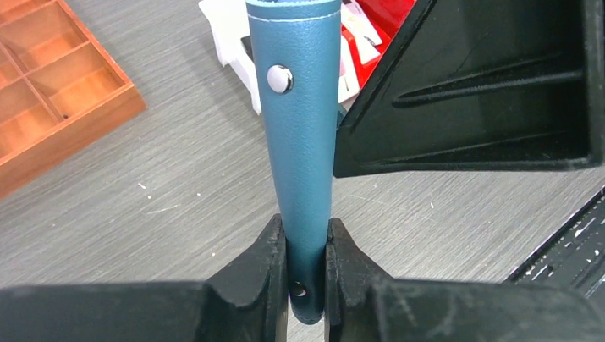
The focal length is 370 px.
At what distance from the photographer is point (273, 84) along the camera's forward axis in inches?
3.27

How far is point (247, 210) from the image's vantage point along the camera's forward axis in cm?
42.3

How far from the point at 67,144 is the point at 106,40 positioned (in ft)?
0.570

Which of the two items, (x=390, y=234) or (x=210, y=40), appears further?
(x=210, y=40)

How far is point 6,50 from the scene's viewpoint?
444 millimetres

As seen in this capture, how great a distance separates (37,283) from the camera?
380 mm

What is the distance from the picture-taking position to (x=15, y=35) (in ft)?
1.536

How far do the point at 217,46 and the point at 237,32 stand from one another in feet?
0.160

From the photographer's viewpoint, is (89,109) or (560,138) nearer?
(560,138)

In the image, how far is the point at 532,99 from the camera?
9.7 cm

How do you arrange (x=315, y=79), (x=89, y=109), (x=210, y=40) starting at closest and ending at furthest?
(x=315, y=79) < (x=89, y=109) < (x=210, y=40)

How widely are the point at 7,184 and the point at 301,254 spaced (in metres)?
0.436

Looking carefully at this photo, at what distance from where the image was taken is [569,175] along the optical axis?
0.464 meters

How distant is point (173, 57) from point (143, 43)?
1.98 inches

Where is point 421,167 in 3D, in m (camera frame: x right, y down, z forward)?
(0.038, -0.001, 0.116)

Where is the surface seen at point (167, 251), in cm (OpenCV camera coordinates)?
(-14.8, 8.8, 40.0)

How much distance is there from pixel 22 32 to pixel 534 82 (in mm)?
583

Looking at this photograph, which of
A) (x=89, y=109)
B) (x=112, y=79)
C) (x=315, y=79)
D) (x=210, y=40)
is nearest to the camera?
(x=315, y=79)

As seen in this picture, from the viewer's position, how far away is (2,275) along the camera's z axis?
0.381 m

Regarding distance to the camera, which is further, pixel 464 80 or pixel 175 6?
pixel 175 6

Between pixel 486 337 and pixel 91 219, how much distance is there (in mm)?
456

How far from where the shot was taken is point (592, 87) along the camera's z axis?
0.080 m

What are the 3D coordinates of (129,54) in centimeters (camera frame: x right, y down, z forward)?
(-23.3, -15.7, 50.1)
